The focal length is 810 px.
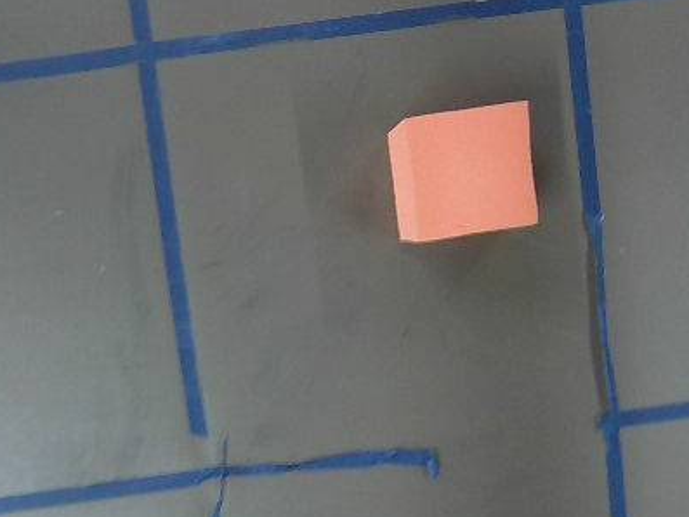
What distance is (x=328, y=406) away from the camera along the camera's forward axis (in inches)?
18.03

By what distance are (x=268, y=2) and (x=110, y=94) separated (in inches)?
3.91

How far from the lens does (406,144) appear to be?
400mm

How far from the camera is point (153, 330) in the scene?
45.0 cm

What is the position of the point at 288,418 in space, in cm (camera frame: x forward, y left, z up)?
(45.7, 3.2, -9.2)

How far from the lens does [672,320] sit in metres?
0.468

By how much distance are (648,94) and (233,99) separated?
0.755ft

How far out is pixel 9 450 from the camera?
44.7cm

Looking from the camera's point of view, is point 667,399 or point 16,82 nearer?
point 16,82

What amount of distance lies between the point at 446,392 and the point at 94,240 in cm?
21.7

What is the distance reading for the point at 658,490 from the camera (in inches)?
18.57

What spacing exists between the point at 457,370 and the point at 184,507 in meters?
0.176

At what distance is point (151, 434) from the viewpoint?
452 millimetres

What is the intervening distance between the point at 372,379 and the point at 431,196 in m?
0.119

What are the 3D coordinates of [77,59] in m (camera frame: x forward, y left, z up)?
(0.442, 0.145, 0.108)

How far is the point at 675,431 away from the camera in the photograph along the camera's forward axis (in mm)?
471

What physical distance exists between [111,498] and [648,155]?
0.362 m

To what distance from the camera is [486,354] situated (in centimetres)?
46.3

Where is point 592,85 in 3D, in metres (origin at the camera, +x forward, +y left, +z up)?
(0.461, -0.137, 0.095)
